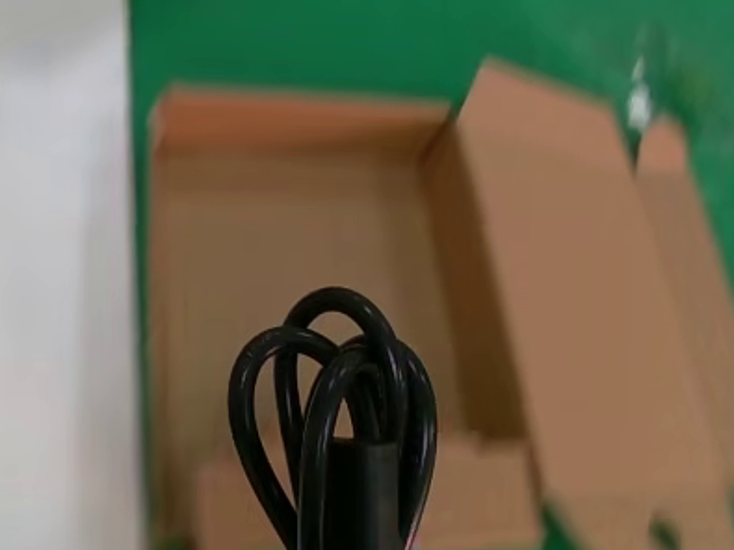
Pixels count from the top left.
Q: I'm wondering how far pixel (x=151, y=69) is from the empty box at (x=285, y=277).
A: About 6.4 inches.
